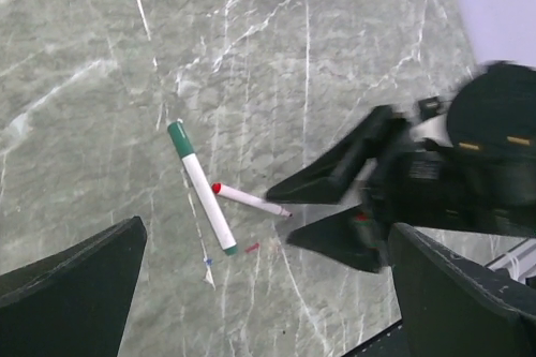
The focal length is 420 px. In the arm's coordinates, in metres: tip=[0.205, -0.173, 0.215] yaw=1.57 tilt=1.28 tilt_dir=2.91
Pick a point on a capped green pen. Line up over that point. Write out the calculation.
Capped green pen: pixel (202, 186)
Spot straight below the gripper: (108, 273)
Gap right in the picture ≈ 0.064 m
Gap up in the picture ≈ 0.078 m
Picture right, in the arm's axes = (cos(yaw), sin(yaw)) = (cos(1.57), sin(1.57)) = (0.001, 1.000)
Picture up, in the arm's axes = (-sin(yaw), cos(yaw)) = (-1.000, 0.001)
Move = gap right × picture right + gap up × picture up = 0.064 × (0.001, 1.000) + 0.078 × (-1.000, 0.001) = (-0.078, 0.064) m
Target = tip + move = (0.205, -0.173) + (-0.078, 0.064) = (0.127, -0.109) m
Distance to move = √((-0.078)² + 0.064²) = 0.101 m
Already lined up (within 0.02 m)? 0.101 ≥ 0.02, so no
